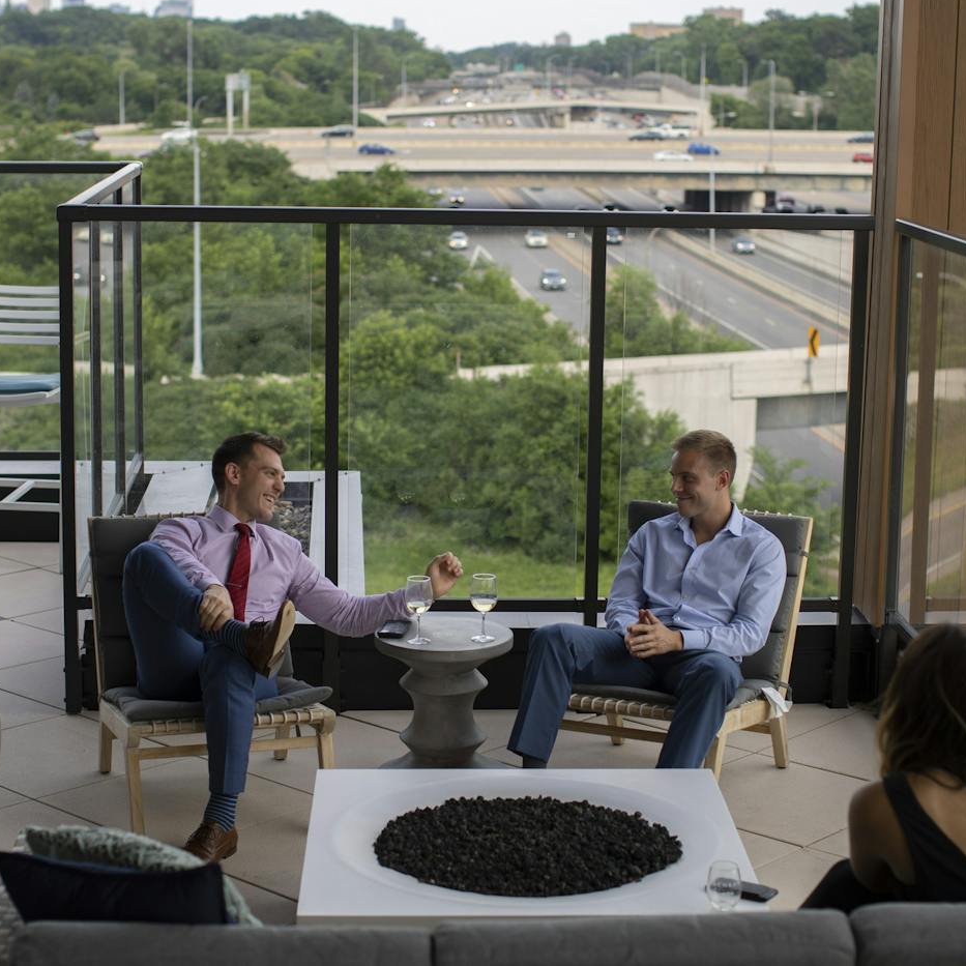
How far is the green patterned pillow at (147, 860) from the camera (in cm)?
232.8
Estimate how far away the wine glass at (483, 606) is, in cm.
442.6
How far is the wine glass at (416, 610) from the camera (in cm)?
434.0
